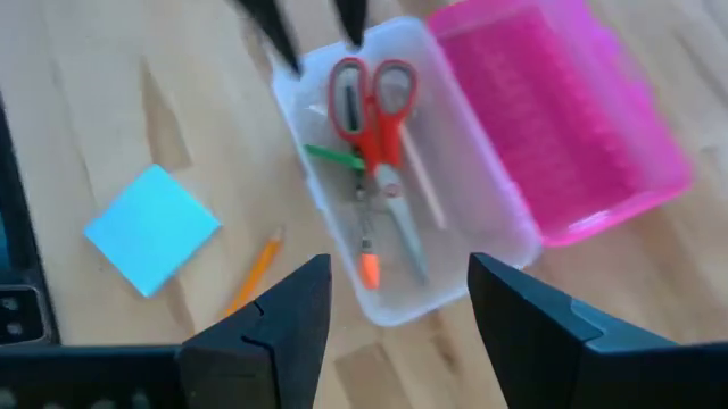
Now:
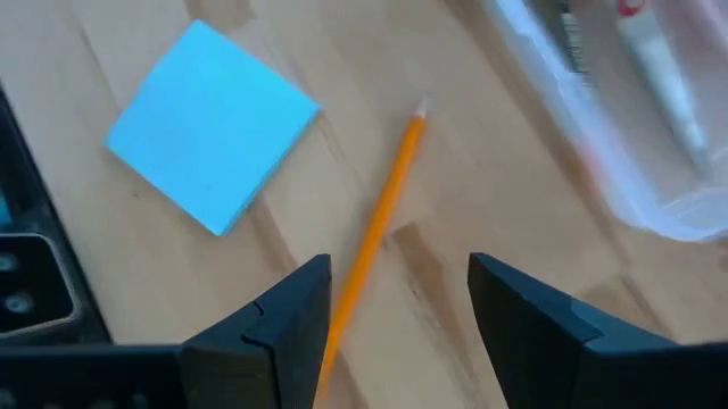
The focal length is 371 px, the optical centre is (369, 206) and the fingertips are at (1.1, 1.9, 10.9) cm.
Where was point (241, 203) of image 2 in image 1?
[164, 277]
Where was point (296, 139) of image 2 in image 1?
[204, 242]
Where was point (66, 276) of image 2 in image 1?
[43, 314]
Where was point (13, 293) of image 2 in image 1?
[11, 322]
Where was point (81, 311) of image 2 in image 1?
[48, 336]
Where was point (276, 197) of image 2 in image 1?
[186, 277]
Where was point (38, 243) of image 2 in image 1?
[30, 293]
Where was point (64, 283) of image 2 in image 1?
[41, 318]
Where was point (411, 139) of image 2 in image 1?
[267, 250]
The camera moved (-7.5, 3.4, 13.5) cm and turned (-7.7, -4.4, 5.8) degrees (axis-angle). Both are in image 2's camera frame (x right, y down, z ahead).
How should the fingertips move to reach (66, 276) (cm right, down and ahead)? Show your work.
In image 1: (43, 314)
Lens distortion: small
Without the rotation = (43, 314) rotated by (7.7, 4.4, -5.8) degrees = (109, 285)
Disparity in x = 109 - 66 = 43 px
Pixels from centre = 109 - 369 = -260 px
Depth = (focal length * move right - pixels from centre * move ahead) / disparity = (371 * (-7.5) - (-260) * 13.5) / 43 = (-2782.5 - (-3510)) / 43 = 727.5 / 43 = 16.9 cm
Right of the camera ~ -14.0 cm
Down from the camera ~ 3.3 cm
Offset = (right, down, depth) - fingertips = (-14.0, 3.3, 16.9) - (1.1, 1.9, 10.9) = (-15.1, 1.4, 6.0) cm
Would the fingertips close on that exact spot? no
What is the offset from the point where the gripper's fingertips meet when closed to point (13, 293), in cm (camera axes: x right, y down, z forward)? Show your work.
In image 1: (11, 322)
Lens distortion: small
Without the rotation = (11, 322) rotated by (7.7, 4.4, -5.8) degrees = (83, 294)
Disparity in x = 83 - 13 = 70 px
Pixels from centre = 83 - 369 = -286 px
Depth = (focal length * move right - pixels from centre * move ahead) / disparity = (371 * (-7.5) - (-286) * 13.5) / 70 = (-2782.5 - (-3861)) / 70 = 1078.5 / 70 = 15.4 cm
Right of the camera ~ -15.0 cm
Down from the camera ~ 3.7 cm
Offset = (right, down, depth) - fingertips = (-15.0, 3.7, 15.4) - (1.1, 1.9, 10.9) = (-16.1, 1.8, 4.5) cm
Would the fingertips close on that exact spot? no
